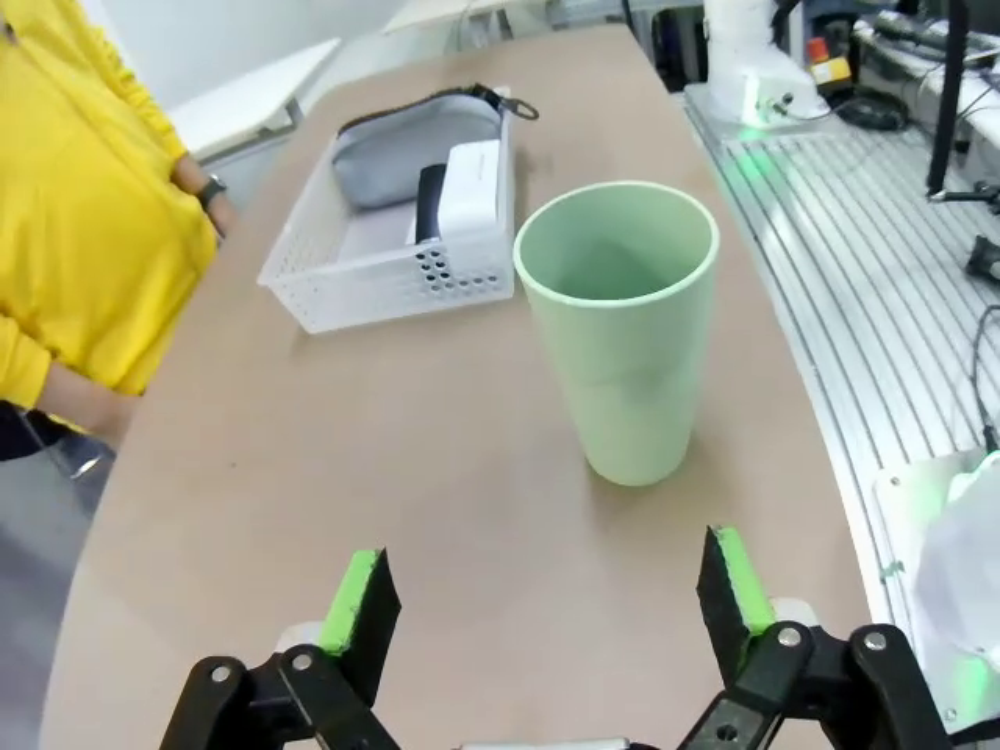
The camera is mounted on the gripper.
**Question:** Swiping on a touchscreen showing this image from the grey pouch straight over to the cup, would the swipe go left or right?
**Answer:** right

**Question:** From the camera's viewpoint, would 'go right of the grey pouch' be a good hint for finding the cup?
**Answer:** yes

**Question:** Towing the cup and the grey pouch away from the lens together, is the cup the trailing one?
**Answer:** yes

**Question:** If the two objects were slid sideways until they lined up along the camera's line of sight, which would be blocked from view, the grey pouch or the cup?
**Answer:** the grey pouch

